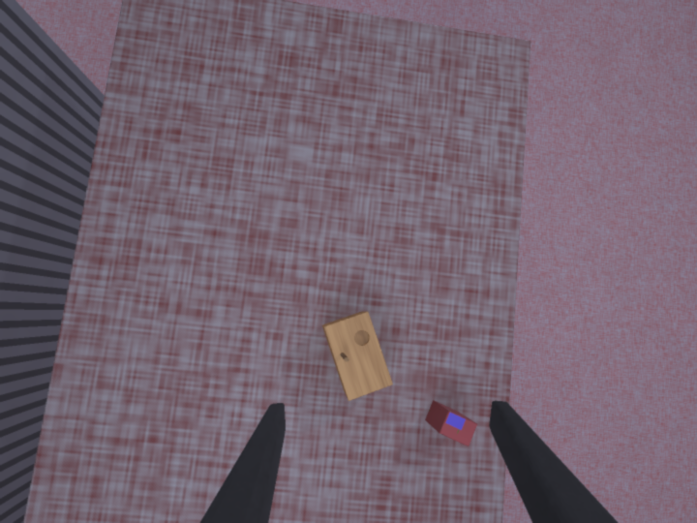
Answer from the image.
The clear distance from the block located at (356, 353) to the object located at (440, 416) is 2.5 inches.
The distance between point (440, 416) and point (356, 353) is 4.5 inches.
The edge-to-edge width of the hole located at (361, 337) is 0.6 inches.
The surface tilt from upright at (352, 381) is 90°.
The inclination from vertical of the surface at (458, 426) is 90°.
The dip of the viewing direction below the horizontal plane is 81°.
